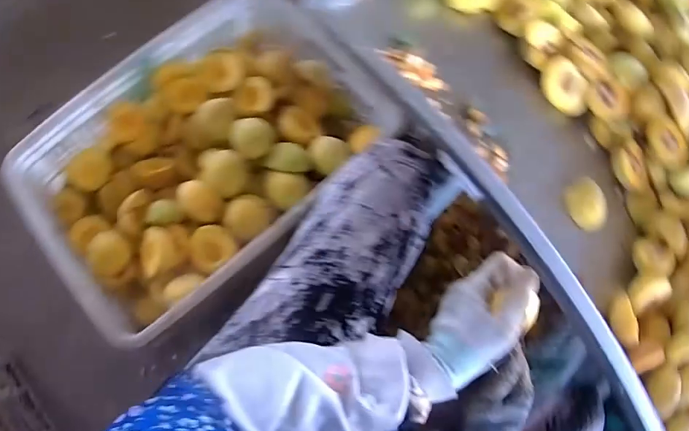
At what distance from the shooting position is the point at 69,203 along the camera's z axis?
58.0 centimetres

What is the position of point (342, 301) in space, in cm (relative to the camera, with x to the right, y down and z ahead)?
(0.0, 8.8, 46.0)

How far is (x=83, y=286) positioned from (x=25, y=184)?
0.618ft

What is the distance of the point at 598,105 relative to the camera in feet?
1.69

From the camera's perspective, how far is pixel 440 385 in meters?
0.34

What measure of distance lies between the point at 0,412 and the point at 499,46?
947 mm

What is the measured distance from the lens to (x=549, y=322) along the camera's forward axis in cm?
71.4

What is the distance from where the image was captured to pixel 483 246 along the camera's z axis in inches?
30.05

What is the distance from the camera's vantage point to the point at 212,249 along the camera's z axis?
59.8 cm

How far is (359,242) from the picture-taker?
0.47 metres

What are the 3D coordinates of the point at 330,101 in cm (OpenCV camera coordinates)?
(-1.8, -17.3, 67.3)

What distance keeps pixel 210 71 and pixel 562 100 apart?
1.686 feet

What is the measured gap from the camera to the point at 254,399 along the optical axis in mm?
298

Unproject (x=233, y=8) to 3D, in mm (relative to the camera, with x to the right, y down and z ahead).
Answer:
(-171, -344, 672)

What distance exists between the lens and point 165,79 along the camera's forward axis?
645 millimetres
